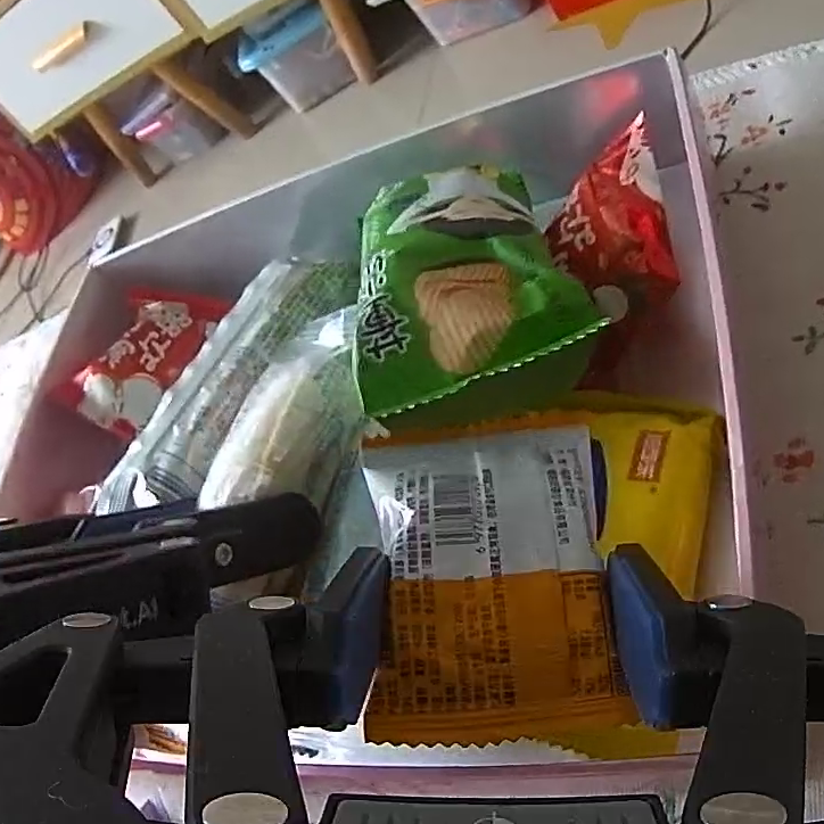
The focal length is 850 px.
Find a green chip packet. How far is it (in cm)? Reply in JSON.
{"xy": [472, 328], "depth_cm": 18.5}
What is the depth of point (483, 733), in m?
0.120
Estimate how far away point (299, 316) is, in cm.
26.9
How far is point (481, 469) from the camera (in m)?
0.148
